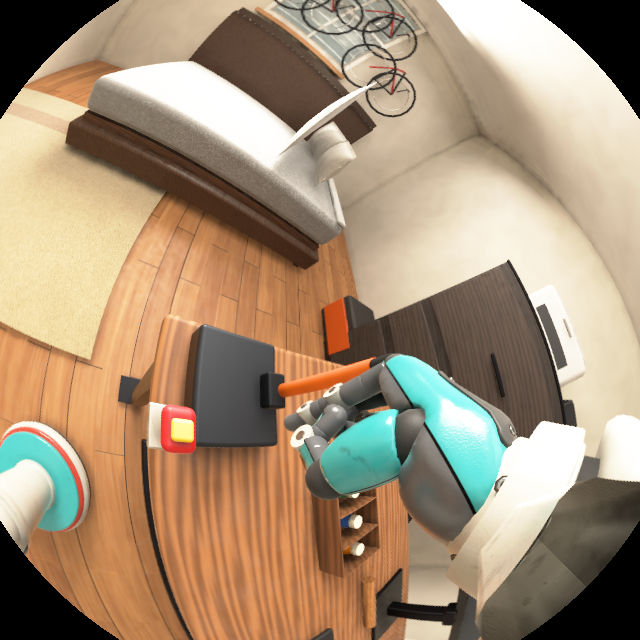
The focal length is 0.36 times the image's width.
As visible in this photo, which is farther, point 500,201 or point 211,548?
point 500,201

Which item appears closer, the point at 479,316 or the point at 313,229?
the point at 479,316

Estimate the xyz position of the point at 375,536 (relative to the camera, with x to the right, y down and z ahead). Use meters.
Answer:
(0.125, 0.486, 0.335)

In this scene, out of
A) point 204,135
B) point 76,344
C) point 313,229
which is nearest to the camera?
point 76,344

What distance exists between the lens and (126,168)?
781mm

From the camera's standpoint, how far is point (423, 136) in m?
2.191

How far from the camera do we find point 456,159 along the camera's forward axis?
217.1cm

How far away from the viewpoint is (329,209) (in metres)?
1.603

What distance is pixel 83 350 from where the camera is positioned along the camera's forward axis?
53.8 centimetres

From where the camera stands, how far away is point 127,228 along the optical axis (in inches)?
32.10

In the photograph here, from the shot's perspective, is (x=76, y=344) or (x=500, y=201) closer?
(x=76, y=344)

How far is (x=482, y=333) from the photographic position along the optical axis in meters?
1.016

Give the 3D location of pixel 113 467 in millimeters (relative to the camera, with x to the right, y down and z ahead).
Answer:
(-790, 564, 475)

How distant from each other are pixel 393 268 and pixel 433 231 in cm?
65.0

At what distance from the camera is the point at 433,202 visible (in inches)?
90.39

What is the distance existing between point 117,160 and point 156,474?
1.586 metres

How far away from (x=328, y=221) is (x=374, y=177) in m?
2.088

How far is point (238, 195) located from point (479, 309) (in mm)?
1609

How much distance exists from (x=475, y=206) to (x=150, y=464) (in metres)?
2.964

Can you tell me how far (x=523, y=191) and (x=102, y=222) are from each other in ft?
11.630

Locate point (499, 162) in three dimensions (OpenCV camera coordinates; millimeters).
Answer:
(2247, -1971, 1717)

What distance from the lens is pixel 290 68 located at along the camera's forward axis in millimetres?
1307

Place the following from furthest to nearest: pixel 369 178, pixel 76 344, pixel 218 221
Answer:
pixel 369 178 > pixel 218 221 > pixel 76 344
